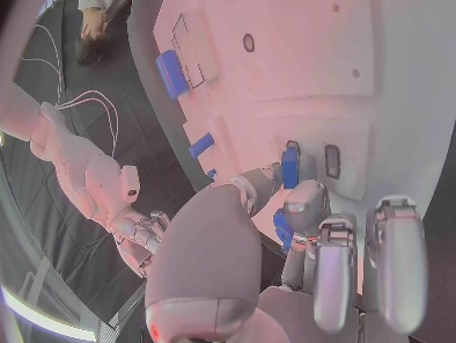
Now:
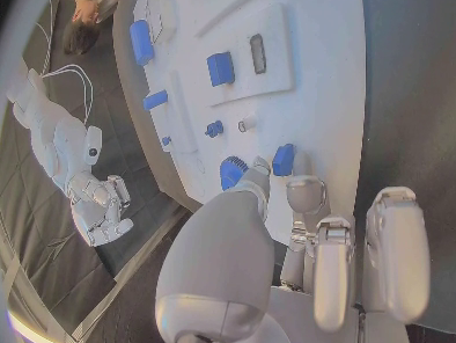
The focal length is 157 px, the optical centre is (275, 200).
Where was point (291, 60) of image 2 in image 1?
[365, 182]
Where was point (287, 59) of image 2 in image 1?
[362, 183]
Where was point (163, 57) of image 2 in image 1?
[203, 96]
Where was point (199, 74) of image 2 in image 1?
[255, 137]
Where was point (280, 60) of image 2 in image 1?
[355, 181]
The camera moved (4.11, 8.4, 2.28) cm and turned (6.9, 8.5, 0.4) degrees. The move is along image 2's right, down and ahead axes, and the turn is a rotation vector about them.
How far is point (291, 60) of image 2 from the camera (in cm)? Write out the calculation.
Same point in image 1: (365, 182)
Lens distortion: too large to triangulate
Depth by eye ≈ 9.7 cm
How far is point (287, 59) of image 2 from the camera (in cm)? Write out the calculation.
Same point in image 1: (362, 183)
Lens distortion: too large to triangulate
Depth by eye ≈ 9.6 cm
